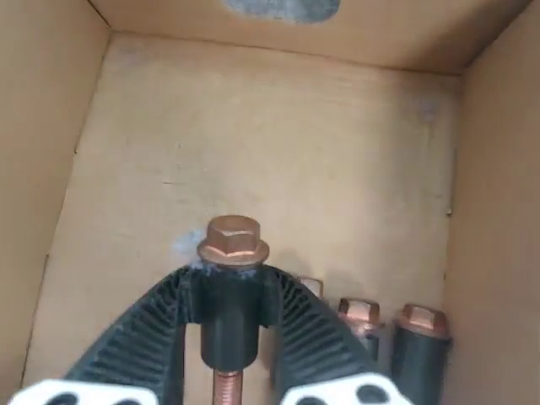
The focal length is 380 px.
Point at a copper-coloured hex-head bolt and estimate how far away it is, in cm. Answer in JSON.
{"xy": [233, 244], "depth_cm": 10.8}
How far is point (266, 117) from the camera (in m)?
0.196
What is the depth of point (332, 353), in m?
0.087
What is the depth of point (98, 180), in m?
0.198
